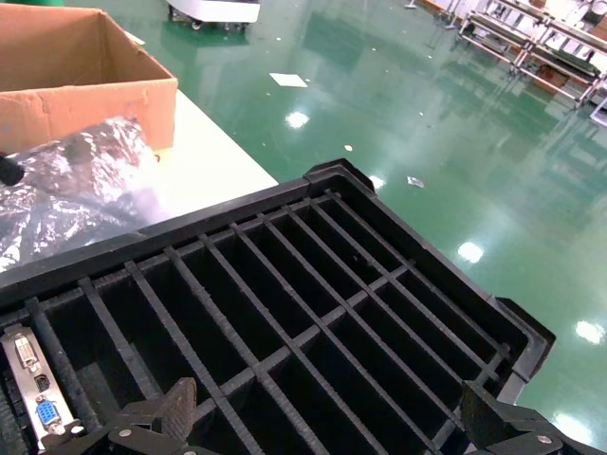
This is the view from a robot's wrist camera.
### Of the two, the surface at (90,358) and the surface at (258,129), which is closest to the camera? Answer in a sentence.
From the camera's viewpoint, the closer of the surface at (90,358) and the surface at (258,129) is the surface at (90,358).

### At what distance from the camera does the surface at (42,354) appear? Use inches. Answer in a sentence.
Looking through the camera, the surface at (42,354) is about 9.9 in away.

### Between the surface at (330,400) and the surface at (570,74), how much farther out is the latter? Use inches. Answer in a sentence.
The camera's distance to the surface at (570,74) is greater than its distance to the surface at (330,400) by 180.6 in.

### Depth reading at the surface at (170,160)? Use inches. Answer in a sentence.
The distance from the camera to the surface at (170,160) is 25.4 in.

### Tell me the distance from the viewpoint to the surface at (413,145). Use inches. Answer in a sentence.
The distance between the camera and the surface at (413,145) comes out to 105.3 in.

